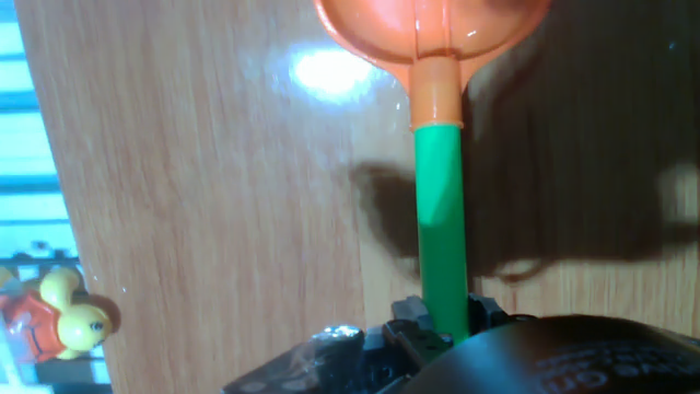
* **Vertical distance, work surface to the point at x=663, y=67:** 0.0 centimeters
